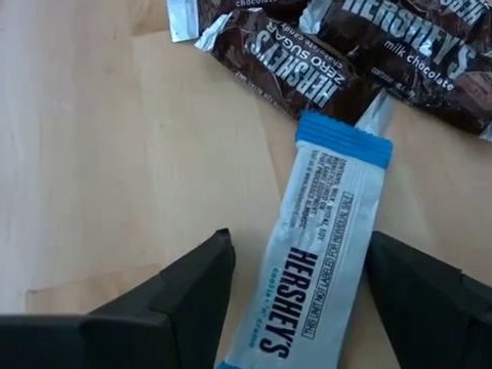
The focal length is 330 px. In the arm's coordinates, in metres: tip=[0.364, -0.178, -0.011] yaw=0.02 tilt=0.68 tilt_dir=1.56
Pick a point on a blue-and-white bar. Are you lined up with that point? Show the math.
Blue-and-white bar: at (320, 246)
Going straight down, the gripper lands at: (300, 245)
Error right in the image ≈ 0.006 m
Error up in the image ≈ -0.001 m
Image right, in the arm's axes = (cos(yaw), sin(yaw)) = (cos(0.02), sin(0.02)) = (1.000, 0.020)
Image up, in the arm's axes = (-sin(yaw), cos(yaw)) = (-0.020, 1.000)
Move = error right · image right + error up · image up = 0.006 · (1.000, 0.020) + (-0.001) · (-0.020, 1.000) = (0.006, -0.001) m
Goal = tip + move = (0.364, -0.178) + (0.006, -0.001) = (0.370, -0.179) m
Distance to move = √(0.006² + (-0.001)²) = 0.006 m
Lined up (within 0.02 m)? 0.006 < 0.02, so yes
